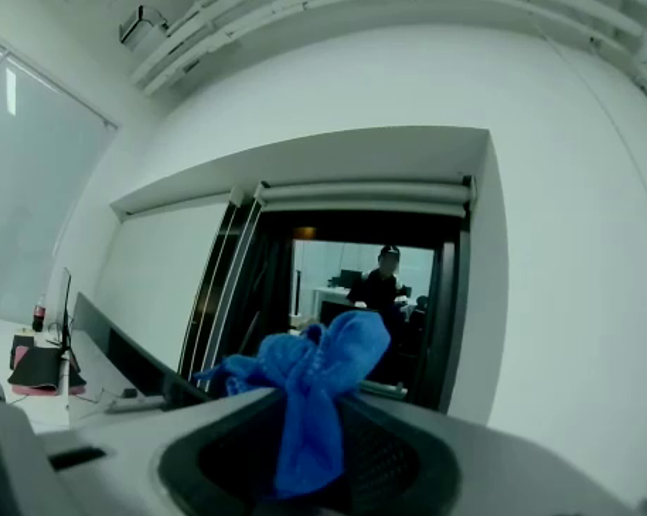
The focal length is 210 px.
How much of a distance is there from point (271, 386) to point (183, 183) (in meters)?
1.079

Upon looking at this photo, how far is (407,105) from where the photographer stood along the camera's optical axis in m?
0.497

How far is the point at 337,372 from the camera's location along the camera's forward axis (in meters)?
0.096

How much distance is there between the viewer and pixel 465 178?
53.8 centimetres

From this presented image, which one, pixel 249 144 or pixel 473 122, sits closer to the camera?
pixel 473 122

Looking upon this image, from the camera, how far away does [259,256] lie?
0.829 metres

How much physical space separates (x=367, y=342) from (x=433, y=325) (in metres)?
0.548

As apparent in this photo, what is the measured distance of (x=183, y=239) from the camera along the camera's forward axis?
85.7 centimetres

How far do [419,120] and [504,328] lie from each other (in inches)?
18.89

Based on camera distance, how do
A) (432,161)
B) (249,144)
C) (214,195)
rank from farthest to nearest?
1. (214,195)
2. (249,144)
3. (432,161)

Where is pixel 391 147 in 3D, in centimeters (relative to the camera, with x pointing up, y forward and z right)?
(29.4, 53.2, 17.7)

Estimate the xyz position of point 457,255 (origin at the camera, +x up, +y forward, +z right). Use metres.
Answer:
(0.016, 0.551, 0.378)

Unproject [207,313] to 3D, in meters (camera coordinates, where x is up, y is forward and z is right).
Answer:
(-0.199, 0.725, -0.438)

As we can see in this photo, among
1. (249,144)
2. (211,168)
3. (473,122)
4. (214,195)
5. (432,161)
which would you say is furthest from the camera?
(214,195)

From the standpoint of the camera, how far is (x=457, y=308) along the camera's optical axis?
0.495 metres

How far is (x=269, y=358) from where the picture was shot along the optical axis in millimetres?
104

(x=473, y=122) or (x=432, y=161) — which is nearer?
(x=473, y=122)

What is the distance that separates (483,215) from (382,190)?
285 mm

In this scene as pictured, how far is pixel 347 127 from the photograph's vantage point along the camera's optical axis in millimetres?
522

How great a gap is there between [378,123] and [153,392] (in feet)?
3.963

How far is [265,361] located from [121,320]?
1351mm

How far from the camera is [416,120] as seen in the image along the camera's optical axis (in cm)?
46.0

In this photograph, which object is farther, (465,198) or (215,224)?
(215,224)
